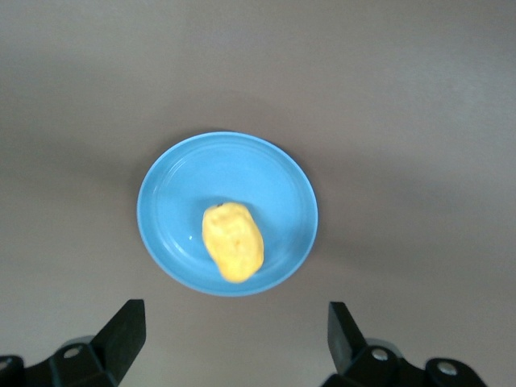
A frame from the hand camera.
Would you advise leaving a smaller empty area for the blue plate seen at (210, 169) than for the yellow potato on a desk?
no

If a slot were just wide enough for the blue plate seen at (210, 169) to pass through, could the yellow potato pass through it too?
yes

